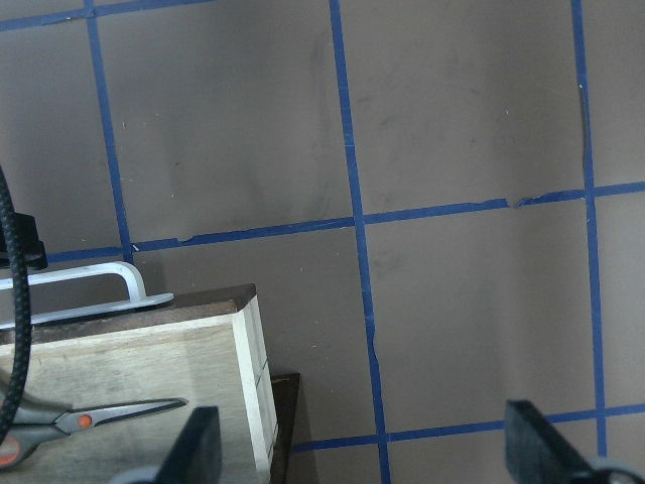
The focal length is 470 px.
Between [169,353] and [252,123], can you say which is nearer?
[169,353]

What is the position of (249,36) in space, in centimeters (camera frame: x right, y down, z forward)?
(-7.4, -20.7, 46.7)

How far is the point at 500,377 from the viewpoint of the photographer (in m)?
0.504

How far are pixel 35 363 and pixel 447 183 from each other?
1.325ft

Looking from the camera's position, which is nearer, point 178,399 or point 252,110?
point 178,399

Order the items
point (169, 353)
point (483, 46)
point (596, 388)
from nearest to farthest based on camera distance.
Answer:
point (169, 353), point (483, 46), point (596, 388)

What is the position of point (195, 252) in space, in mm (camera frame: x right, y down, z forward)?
(-135, 9, 491)

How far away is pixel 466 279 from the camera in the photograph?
49.3 centimetres

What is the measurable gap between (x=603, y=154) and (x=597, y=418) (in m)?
0.284

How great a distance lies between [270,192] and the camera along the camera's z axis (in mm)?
484

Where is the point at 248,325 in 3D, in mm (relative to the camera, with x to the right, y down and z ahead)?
(-55, 59, 342)

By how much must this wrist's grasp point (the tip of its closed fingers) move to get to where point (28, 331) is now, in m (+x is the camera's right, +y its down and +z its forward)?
(-0.179, -0.008, 0.104)

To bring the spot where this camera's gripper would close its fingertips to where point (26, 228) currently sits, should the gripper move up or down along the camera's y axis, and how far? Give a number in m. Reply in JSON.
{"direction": "up", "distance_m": 0.068}

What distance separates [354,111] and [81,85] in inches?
10.94

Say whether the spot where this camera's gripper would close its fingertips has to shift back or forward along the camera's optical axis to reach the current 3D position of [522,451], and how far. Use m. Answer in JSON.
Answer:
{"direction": "back", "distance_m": 0.028}

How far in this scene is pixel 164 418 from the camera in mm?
377

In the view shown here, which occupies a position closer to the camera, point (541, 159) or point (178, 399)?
point (178, 399)

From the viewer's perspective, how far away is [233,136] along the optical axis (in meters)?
0.478

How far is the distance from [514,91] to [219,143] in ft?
0.997

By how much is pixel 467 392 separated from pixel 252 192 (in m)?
0.314

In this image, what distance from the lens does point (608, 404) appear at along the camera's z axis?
506 mm

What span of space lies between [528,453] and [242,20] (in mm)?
459

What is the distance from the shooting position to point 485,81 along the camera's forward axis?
0.471 metres

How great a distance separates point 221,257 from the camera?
492mm

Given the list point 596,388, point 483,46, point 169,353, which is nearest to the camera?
point 169,353

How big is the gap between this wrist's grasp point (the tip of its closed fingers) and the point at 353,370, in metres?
0.353

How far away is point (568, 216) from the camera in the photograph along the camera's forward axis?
0.485 metres
